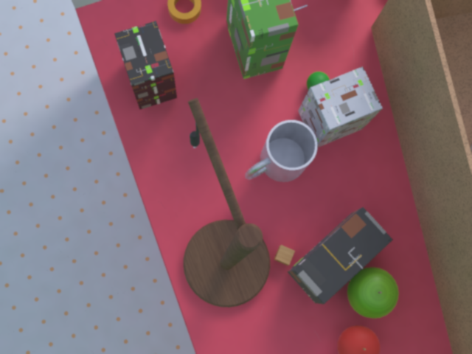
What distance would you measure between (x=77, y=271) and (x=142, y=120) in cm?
73.5

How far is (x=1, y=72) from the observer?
5.577 feet

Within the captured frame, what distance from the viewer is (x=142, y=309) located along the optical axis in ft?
5.305

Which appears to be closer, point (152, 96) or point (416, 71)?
point (416, 71)

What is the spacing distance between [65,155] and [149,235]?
0.294 metres

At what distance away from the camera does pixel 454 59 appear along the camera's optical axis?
1.048 m

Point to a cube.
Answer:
(284,255)

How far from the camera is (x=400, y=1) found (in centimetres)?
90.9

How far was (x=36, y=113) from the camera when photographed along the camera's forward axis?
1.686 metres

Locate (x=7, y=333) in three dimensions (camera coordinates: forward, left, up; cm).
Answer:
(159.1, 55.1, -37.7)

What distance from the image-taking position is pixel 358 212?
925mm

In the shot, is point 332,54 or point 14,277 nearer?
point 332,54

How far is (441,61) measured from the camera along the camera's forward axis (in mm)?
816

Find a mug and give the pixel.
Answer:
(287, 151)

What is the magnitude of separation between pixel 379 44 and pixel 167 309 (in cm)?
88.5

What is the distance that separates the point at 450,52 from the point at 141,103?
49.5cm

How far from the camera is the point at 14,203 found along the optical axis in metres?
1.645

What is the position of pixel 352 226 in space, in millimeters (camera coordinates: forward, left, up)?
(921, -162, -69)

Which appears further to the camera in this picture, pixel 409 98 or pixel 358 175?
pixel 358 175
